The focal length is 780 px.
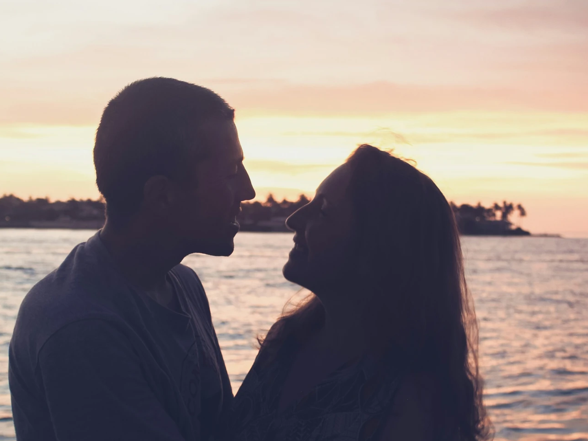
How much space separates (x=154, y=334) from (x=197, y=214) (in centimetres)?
43

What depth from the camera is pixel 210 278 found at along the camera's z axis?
54.3 meters

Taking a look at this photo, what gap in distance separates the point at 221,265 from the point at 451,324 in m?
71.9

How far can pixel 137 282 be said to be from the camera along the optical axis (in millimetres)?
2418

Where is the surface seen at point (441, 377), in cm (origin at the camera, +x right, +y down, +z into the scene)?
(42, 45, 224)

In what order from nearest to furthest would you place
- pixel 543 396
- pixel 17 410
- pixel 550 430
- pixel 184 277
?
pixel 17 410, pixel 184 277, pixel 550 430, pixel 543 396

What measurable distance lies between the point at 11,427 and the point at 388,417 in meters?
11.9

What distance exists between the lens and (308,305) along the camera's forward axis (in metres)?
2.85

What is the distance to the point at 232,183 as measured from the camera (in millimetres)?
2522

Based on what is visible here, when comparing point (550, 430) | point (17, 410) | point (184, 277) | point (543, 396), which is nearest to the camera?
point (17, 410)

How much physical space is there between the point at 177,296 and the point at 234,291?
39.9 metres

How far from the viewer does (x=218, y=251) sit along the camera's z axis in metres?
2.56

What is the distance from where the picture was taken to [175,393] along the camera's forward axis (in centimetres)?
220

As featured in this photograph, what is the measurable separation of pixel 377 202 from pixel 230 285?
45296 mm

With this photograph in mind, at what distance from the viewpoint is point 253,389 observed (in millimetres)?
2557

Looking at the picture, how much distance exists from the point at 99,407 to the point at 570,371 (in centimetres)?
1888

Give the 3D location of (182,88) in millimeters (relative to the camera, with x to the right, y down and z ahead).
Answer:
(-341, -401, 2398)

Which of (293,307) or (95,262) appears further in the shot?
(293,307)

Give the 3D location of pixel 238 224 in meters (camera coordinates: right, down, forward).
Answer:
(-0.20, 0.02, 2.82)

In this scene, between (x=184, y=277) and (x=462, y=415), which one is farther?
(x=184, y=277)

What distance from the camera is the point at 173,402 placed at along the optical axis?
220 centimetres

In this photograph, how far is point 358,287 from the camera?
2.46 metres

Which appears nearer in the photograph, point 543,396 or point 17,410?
point 17,410
